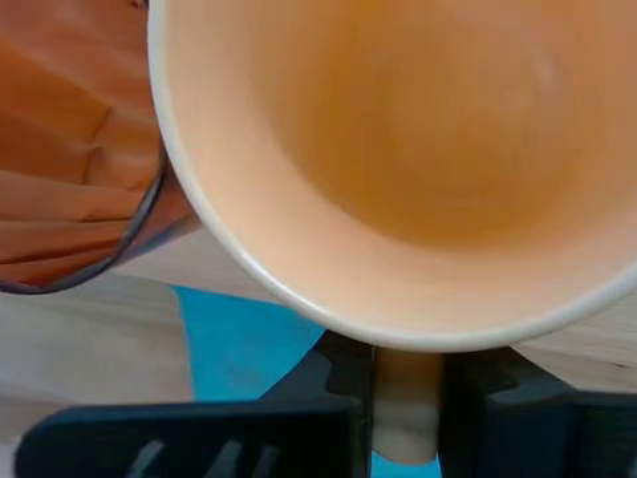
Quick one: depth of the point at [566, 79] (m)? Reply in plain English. Relative to the camera, the point at [566, 79] sits at a depth of 0.104m.
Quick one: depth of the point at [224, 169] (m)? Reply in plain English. Relative to the camera, the point at [224, 169] sits at a depth of 0.077m.
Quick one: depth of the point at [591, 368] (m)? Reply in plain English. Relative to the camera, the point at [591, 368] sits at a depth of 0.212m.
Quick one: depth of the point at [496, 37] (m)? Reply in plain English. Relative to the camera, the point at [496, 37] sits at a depth of 0.117m.
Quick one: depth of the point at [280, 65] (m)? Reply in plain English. Relative to the camera, the point at [280, 65] sits at a depth of 0.100m.
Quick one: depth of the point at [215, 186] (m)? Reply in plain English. Relative to the camera, the point at [215, 186] sits at a depth of 0.072m.
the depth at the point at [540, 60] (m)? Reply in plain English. Along the camera's viewing axis, the point at [540, 60] is 0.111m out.
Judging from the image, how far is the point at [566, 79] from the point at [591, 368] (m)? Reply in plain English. Taking depth into account, the point at [566, 79] and the point at [591, 368] are 0.174m apart.
